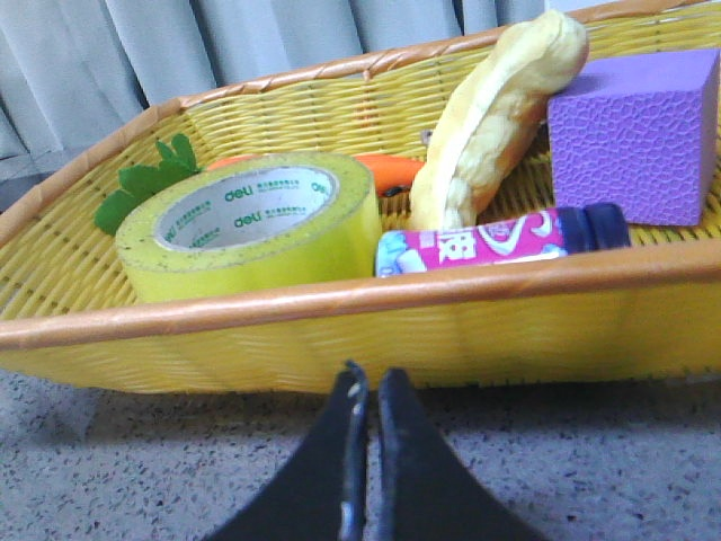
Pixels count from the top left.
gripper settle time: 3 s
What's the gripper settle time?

3 s

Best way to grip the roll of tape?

Grip it gently across its outer sides.

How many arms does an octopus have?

Eight.

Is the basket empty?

No, it has several items in it.

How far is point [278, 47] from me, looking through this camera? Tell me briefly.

Point [278, 47] sits 22.7 in from the camera.

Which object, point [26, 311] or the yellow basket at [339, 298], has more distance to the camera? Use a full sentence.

Comparing how far point [26, 311] and the yellow basket at [339, 298] are from the camera, the farther is point [26, 311].

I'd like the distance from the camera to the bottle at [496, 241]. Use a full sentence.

From the lens, the bottle at [496, 241] is about 7.0 in away.

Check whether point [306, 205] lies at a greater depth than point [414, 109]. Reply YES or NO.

NO

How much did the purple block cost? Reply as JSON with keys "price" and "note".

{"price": null, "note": "can't tell the price from a photo"}

